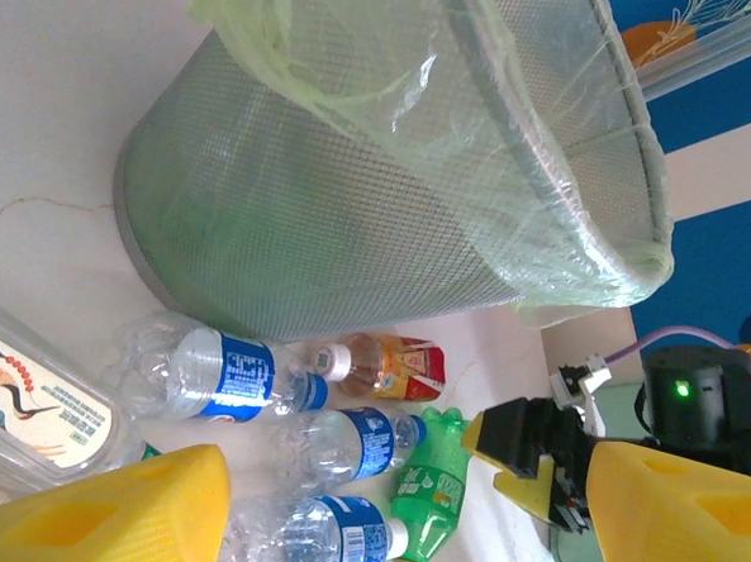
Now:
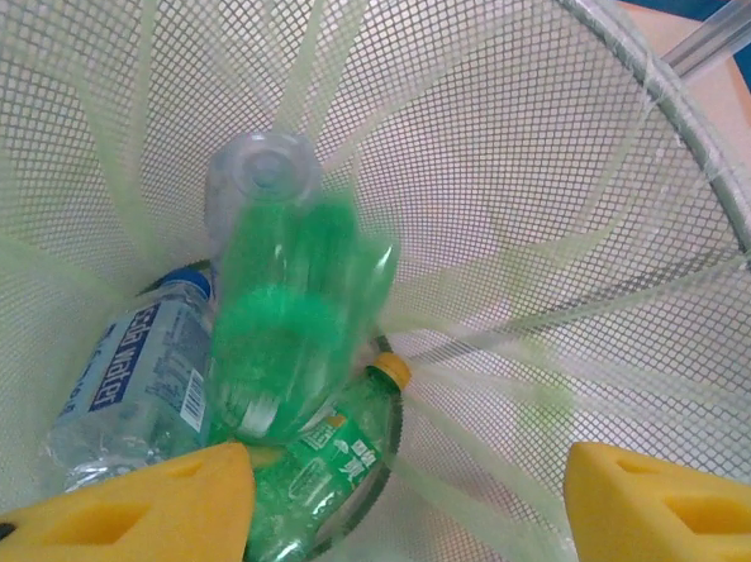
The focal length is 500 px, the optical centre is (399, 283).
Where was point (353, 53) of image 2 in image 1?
out of view
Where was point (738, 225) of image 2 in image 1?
[633, 113]
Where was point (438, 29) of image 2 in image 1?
out of view
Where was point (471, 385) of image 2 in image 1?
hidden
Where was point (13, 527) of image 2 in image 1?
on the gripper
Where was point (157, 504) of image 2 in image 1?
on the gripper
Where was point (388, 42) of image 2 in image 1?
out of view
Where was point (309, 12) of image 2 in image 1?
out of view
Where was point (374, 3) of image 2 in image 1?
out of view
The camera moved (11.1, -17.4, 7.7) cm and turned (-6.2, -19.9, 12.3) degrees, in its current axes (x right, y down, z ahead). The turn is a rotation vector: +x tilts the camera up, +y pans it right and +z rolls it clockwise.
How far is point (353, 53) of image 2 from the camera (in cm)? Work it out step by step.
Same point in image 1: out of view, so can't triangulate
Estimated depth ≈ 19.2 cm
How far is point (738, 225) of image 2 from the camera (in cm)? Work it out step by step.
Same point in image 1: (633, 113)
Lens distortion: small
Corrected for the turn = (633, 113) rotated by (6.2, 19.9, -12.3) degrees = (852, -92)
Shift in y = -92 − 225 = -317 px
Pixels from centre = -92 − 283 = -375 px
Depth = (focal length × move down − pixels from centre × move ahead) / shift = (500 × (-17.4) − (-375) × 7.7) / (-317) = (-8700 − (-2887.5)) / (-317) = -5812.5 / (-317) = 18.3 cm
